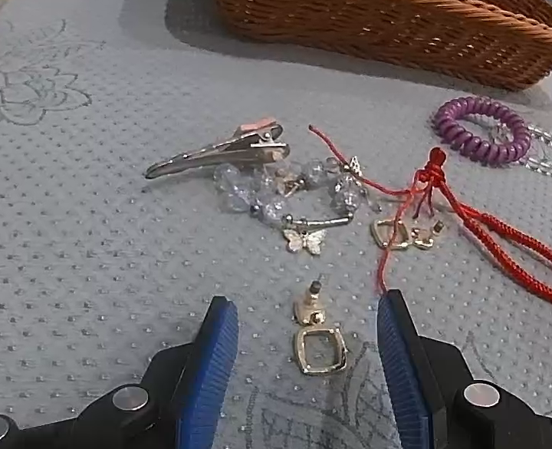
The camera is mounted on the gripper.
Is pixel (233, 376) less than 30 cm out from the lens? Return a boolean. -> True
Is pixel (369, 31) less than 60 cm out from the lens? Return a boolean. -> True
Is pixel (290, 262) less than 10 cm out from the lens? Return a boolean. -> False
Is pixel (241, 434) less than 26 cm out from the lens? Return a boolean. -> True
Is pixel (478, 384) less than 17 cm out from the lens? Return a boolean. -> True
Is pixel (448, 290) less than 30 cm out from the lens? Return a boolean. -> True
